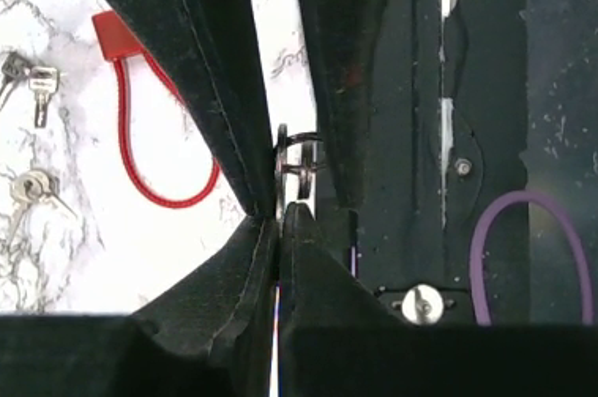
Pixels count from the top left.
1. Which sideways error, left or right from the camera's view, does the key located at (14, 68) have when the gripper is the reference?
left
2. Could the gripper sweep through the whole left half of the photo and hit the key located at (14, 68)?
yes
